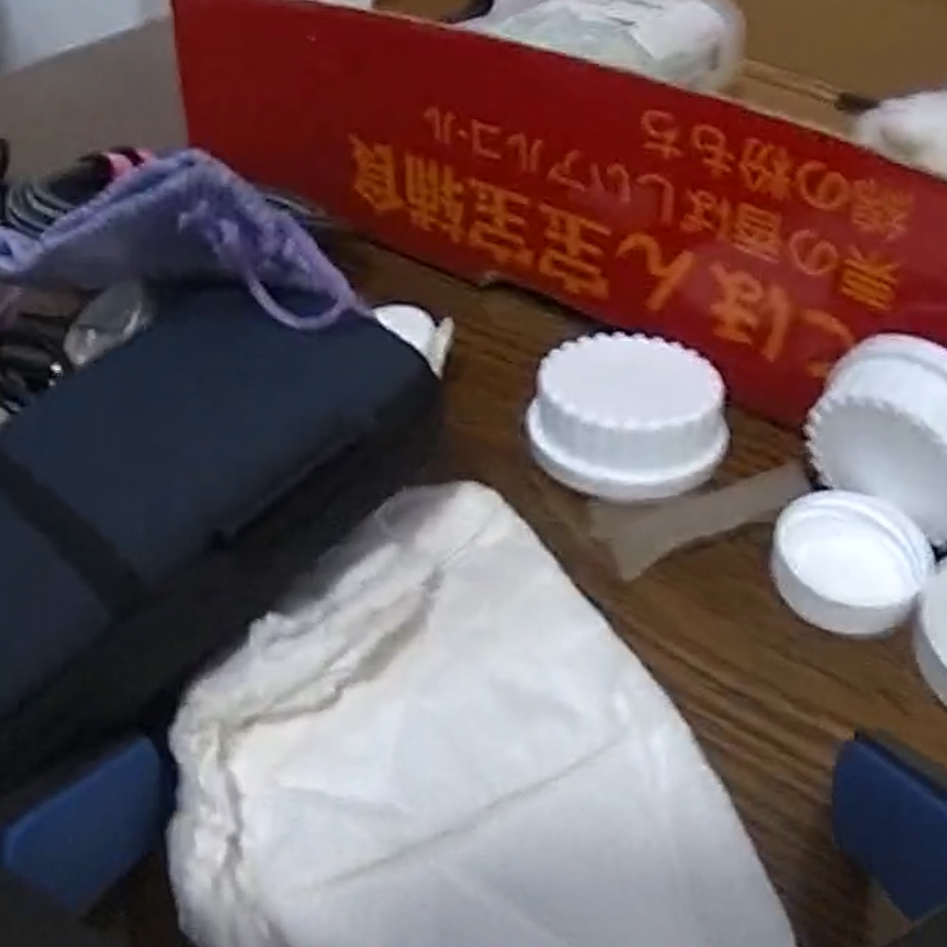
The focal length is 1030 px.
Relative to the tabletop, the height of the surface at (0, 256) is 1.7 inches.
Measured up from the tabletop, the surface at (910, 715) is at 0.0 inches.
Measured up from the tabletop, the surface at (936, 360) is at 1.6 inches.
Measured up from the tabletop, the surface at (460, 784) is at 1.3 inches.
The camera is 5.5 inches above the tabletop.
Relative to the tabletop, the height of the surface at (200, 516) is 1.4 inches.
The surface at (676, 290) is 1.0 inches above the tabletop.
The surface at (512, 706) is 1.4 inches above the tabletop.
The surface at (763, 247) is 1.7 inches above the tabletop.
